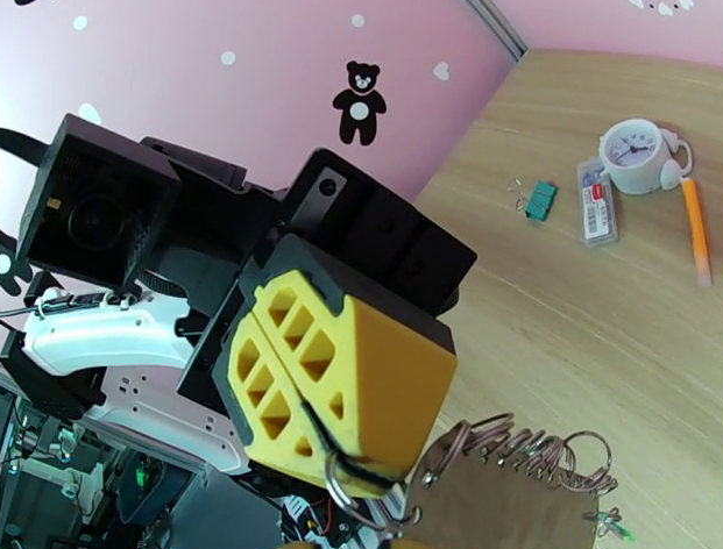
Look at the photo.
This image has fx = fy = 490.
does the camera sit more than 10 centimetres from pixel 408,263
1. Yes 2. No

1

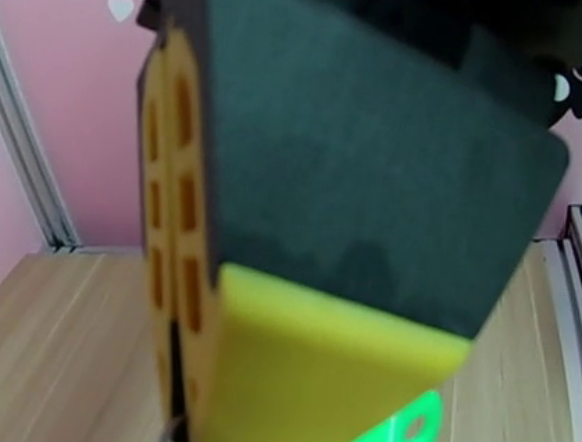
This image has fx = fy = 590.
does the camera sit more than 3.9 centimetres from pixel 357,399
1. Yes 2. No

1

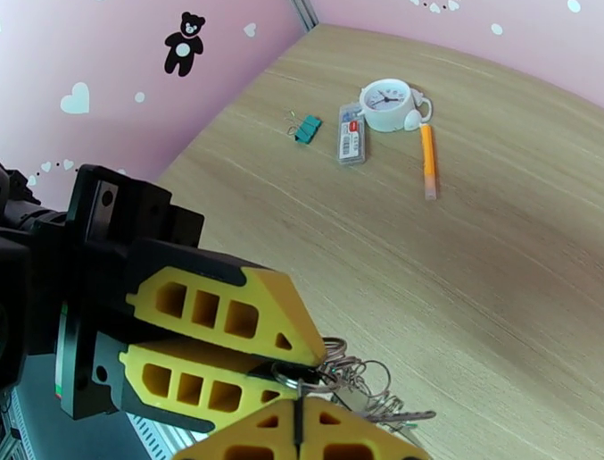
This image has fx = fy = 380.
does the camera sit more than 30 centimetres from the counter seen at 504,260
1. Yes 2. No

1

